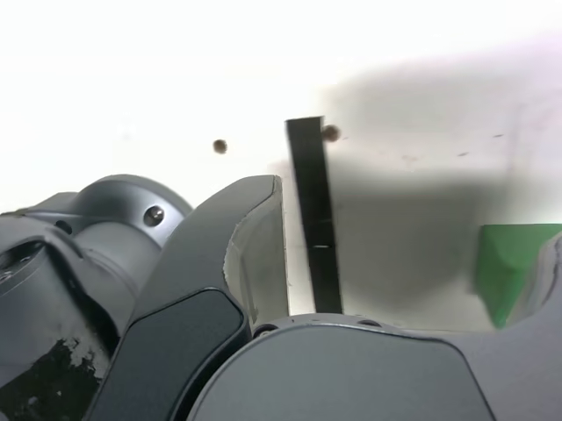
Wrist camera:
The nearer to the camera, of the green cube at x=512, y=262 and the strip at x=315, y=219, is the green cube.
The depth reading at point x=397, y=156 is 181 millimeters.
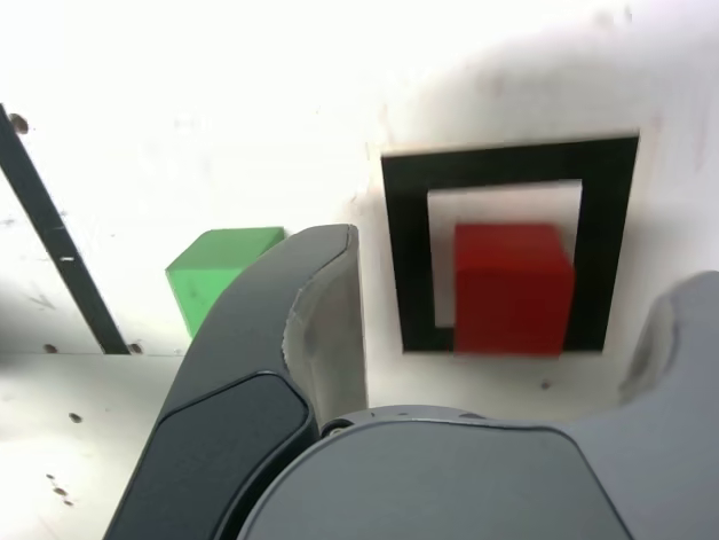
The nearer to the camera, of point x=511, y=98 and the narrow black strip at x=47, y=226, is point x=511, y=98.
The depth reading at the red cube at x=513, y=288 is 161 millimeters.
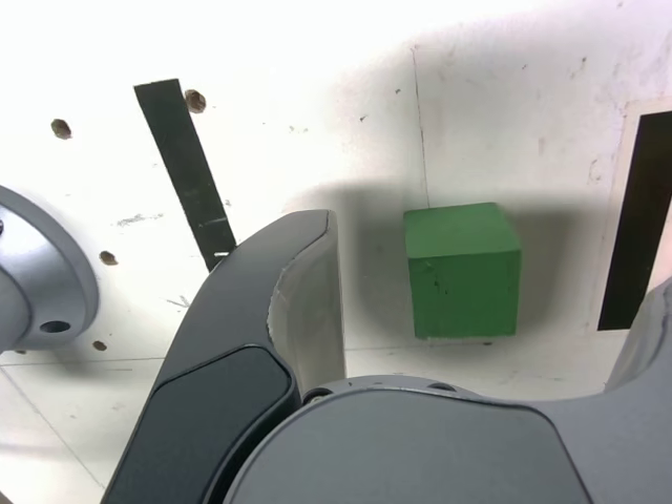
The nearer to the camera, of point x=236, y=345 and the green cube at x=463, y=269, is point x=236, y=345.
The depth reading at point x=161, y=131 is 173 millimeters.
